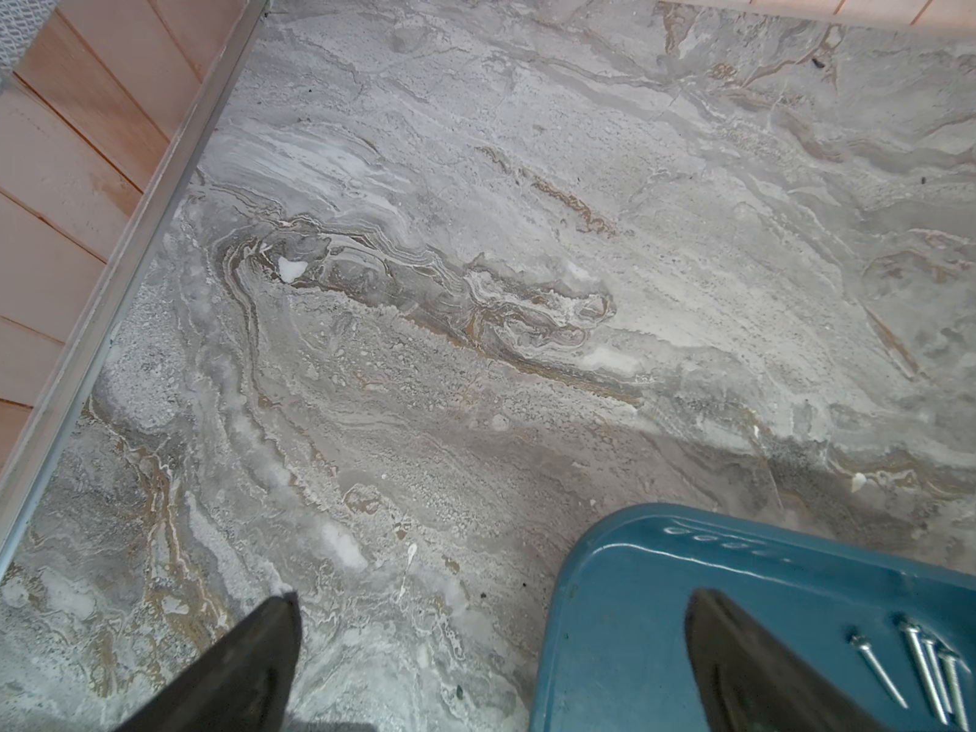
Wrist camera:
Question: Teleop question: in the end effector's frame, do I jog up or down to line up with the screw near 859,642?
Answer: down

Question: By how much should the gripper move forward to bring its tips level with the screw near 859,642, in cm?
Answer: 7.1

